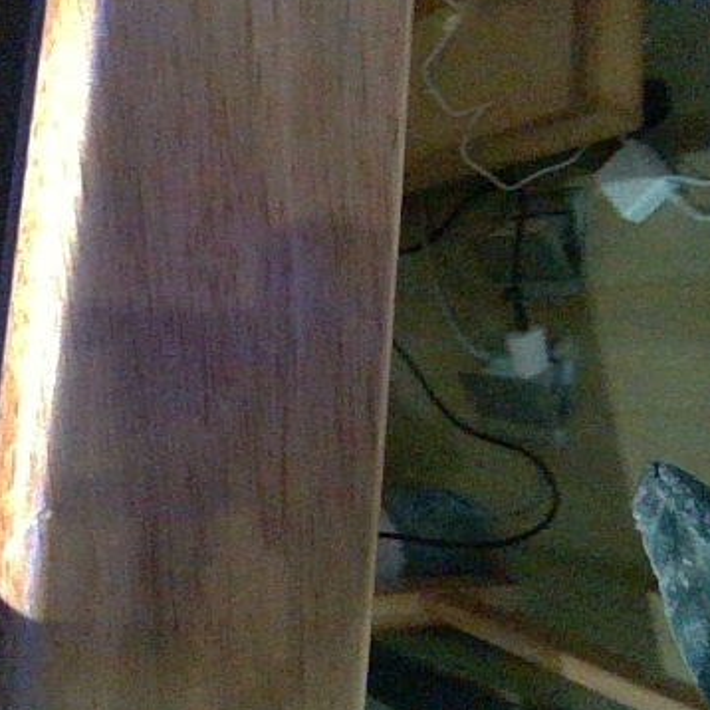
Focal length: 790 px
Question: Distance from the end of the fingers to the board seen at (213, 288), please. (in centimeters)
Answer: Roughly 3.5 cm

